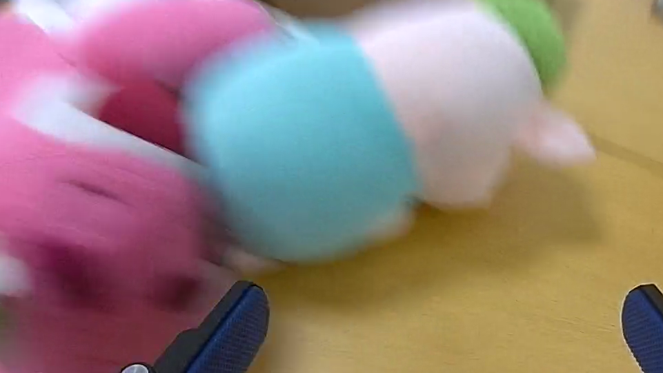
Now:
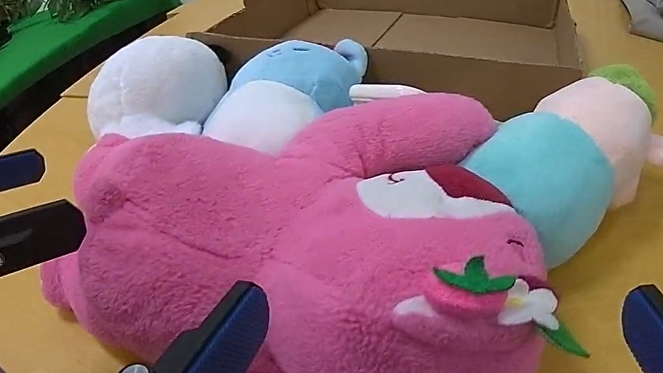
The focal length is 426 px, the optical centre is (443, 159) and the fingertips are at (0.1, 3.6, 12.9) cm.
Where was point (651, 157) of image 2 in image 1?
[529, 142]
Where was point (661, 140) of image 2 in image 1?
[559, 122]
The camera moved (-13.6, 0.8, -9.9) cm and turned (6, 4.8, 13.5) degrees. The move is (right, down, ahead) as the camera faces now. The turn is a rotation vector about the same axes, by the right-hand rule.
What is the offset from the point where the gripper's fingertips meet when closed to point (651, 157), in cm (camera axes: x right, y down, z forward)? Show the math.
In image 1: (529, 142)
Lens distortion: too large to triangulate
Estimated depth ≈ 31.3 cm
Right of the camera ≈ 16.7 cm
Down from the camera ≈ -0.1 cm
From the fingertips = (right, down, depth) - fingertips = (16.7, -0.1, 31.3) - (0.1, 3.6, 12.9) = (16.6, -3.7, 18.4) cm
Is that point where the fingertips would close? no
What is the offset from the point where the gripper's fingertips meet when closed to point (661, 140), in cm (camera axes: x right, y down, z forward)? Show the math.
In image 1: (559, 122)
Lens distortion: too large to triangulate
Estimated depth ≈ 31.9 cm
Right of the camera ≈ 18.0 cm
Down from the camera ≈ -1.5 cm
From the fingertips = (right, down, depth) - fingertips = (18.0, -1.5, 31.9) - (0.1, 3.6, 12.9) = (17.9, -5.1, 19.0) cm
Is that point where the fingertips would close? no
